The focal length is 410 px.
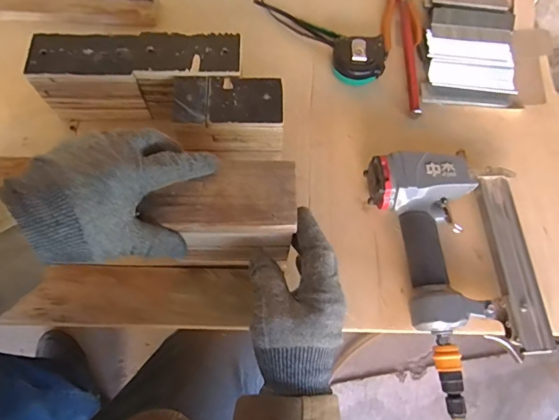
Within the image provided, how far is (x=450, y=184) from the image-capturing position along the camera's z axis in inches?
18.23

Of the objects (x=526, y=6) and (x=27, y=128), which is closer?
(x=27, y=128)

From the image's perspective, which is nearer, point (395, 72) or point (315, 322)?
point (315, 322)

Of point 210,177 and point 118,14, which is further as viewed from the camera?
point 118,14

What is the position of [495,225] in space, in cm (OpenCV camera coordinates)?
(24.3, 1.8, 46.6)

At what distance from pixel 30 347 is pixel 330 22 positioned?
970 mm

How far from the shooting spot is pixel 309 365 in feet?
1.05

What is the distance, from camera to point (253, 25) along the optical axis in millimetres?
600

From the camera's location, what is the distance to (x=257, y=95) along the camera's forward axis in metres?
0.45

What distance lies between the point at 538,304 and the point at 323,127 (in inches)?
12.49

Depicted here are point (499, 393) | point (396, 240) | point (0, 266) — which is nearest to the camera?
point (0, 266)

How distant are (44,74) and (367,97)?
0.39m

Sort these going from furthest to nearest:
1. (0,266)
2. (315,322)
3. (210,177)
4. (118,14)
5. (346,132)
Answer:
(118,14), (346,132), (210,177), (315,322), (0,266)

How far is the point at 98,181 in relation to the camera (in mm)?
303

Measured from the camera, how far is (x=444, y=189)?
1.538ft

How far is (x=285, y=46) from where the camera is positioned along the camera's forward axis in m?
0.58

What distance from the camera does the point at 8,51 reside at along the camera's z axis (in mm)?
566

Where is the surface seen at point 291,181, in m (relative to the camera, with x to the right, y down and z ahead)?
(0.011, -0.026, 0.377)

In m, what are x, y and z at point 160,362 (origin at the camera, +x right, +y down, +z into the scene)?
(-0.153, 0.196, 0.535)

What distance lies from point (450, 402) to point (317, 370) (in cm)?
17.1

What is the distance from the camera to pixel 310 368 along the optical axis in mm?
321

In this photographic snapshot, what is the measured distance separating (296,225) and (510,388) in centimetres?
90.4

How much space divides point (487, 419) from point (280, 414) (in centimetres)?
87.4
